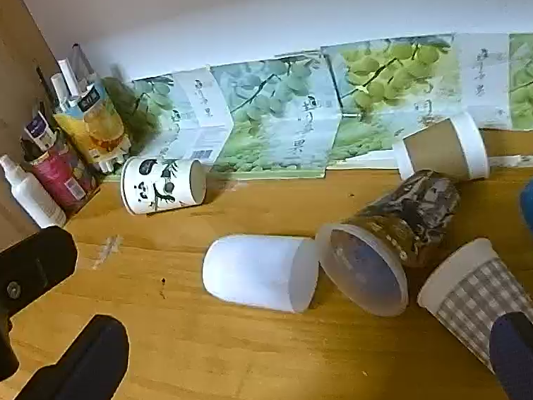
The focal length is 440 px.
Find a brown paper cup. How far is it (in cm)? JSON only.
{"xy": [445, 147], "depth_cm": 38.7}
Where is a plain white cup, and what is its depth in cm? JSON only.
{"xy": [260, 272], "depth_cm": 34.9}
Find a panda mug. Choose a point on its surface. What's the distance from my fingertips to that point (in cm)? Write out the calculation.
Where the fingertips would meet: at (314, 311), depth: about 12.9 cm
Panda mug: at (163, 184), depth: about 47.2 cm
Forward = object depth - fingertip depth = 47.2 - 12.9 = 34.3 cm
Right of the fingertips: about -16.7 cm
Down from the fingertips: about -4.5 cm
Distance = sqrt(forward^2 + right^2 + down^2) = sqrt(34.3^2 + (-16.7)^2 + (-4.5)^2) = 38.4 cm
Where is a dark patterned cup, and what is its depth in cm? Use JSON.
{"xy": [392, 240], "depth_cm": 31.1}
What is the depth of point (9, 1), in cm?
47.9
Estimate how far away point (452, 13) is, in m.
0.42
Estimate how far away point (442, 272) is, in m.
0.29
